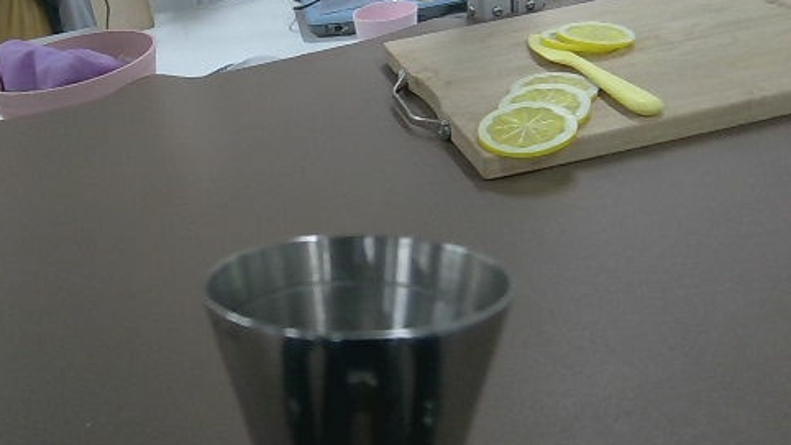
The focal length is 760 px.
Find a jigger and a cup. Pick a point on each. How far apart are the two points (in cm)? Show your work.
Jigger: at (356, 340), depth ≈ 10.6 cm
Cup: at (383, 17), depth ≈ 90.5 cm
Difference in the image plane ≈ 20.2 cm
Depth difference = 90.5 - 10.6 = 79.9 cm
Distance = √(difference in the image plane² + depth difference²) = √(20.2² + 79.9²) = 82.4 cm
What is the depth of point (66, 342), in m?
0.393
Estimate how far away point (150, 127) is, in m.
0.630
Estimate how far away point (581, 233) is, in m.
0.406
